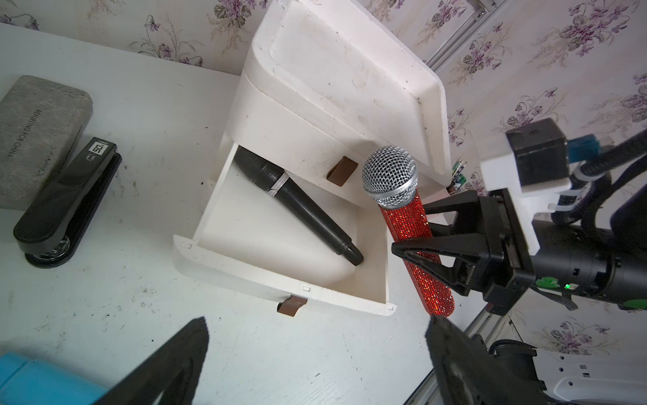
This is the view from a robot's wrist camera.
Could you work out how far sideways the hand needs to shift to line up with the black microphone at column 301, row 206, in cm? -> 2.6 cm to the left.
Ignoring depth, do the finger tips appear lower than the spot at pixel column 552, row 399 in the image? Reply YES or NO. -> NO.
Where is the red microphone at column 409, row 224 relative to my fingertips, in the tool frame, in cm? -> It's 8.9 cm to the right, 3.4 cm down and 12.8 cm forward in the gripper's frame.
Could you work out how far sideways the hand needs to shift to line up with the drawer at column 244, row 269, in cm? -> 6.7 cm to the left.
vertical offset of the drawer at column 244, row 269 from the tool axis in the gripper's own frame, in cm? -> In the end effector's frame, the vertical correction needed to align with the drawer at column 244, row 269 is 5.6 cm down.
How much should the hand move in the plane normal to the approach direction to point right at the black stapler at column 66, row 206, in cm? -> To line the gripper up with the black stapler at column 66, row 206 in its own frame, it should move 26.4 cm to the left and 2.5 cm down.
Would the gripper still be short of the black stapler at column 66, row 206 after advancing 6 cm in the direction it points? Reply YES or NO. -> YES
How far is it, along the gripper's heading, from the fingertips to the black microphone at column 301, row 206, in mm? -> Something like 222 mm.
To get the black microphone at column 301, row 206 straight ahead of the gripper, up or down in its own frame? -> It's down in the gripper's frame.
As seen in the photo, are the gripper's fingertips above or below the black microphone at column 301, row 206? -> In the photo, the gripper's fingertips are below the black microphone at column 301, row 206.
